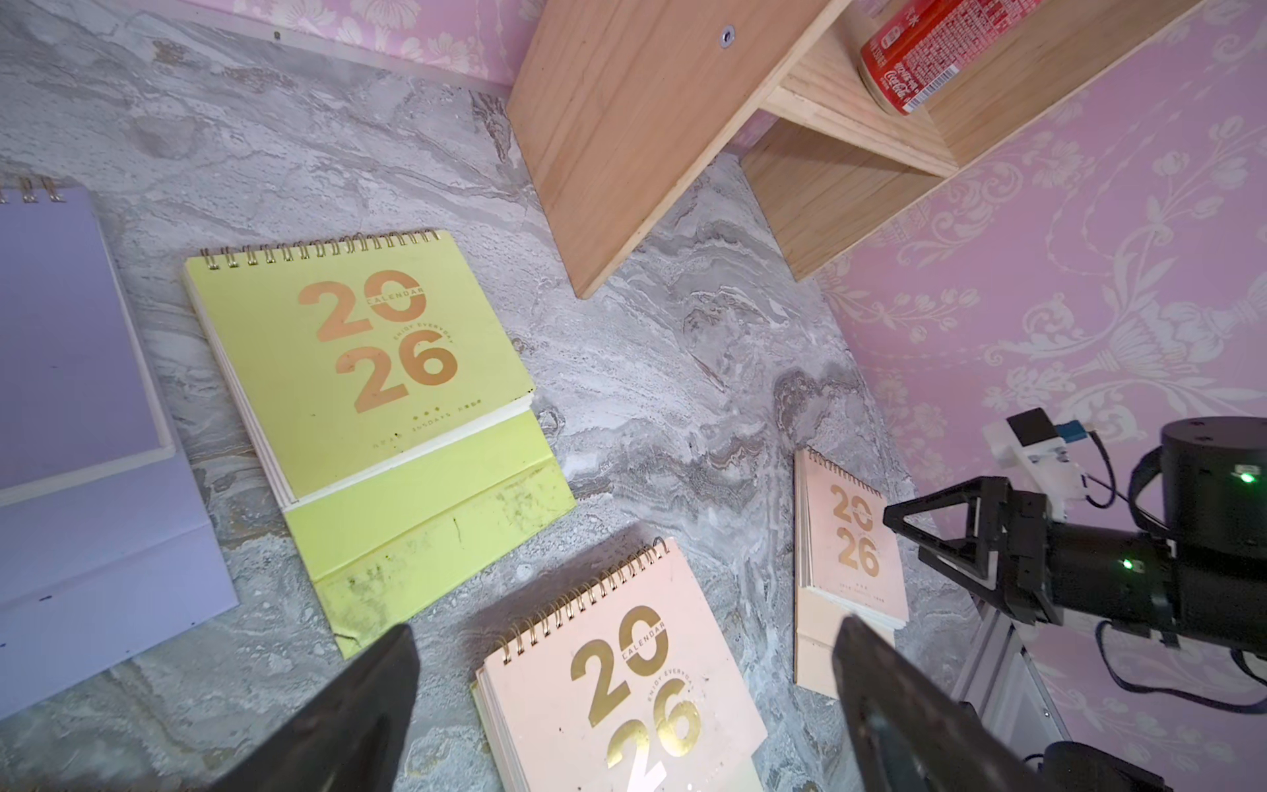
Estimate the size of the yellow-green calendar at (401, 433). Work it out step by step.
True span ≈ 21.5 cm
Edges: (318, 241), (464, 579)
Apparent span = √((464 - 318)² + (579 - 241)²) = 368 px
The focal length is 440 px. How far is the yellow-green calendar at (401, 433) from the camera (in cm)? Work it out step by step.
Depth = focal length × true span / apparent span = 440 × 21.5 / 368 = 25.7 cm
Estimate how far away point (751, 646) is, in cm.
36.6
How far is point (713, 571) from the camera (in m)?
0.37
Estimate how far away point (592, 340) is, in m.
0.39
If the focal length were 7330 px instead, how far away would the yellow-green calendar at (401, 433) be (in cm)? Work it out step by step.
Depth = focal length × true span / apparent span = 7330 × 21.5 / 368 = 428.2 cm
